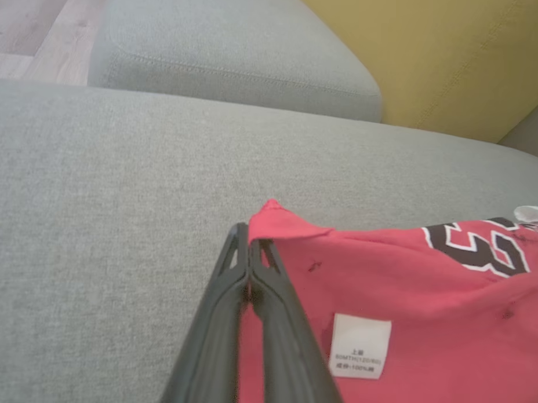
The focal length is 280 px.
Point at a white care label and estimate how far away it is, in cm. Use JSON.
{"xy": [362, 334], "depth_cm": 13.4}
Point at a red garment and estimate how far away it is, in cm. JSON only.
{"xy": [495, 318], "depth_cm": 14.3}
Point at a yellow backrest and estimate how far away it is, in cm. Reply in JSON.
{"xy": [468, 50], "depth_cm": 48.6}
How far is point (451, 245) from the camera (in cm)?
18.2
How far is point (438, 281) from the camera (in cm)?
13.7
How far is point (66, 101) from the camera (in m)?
0.248
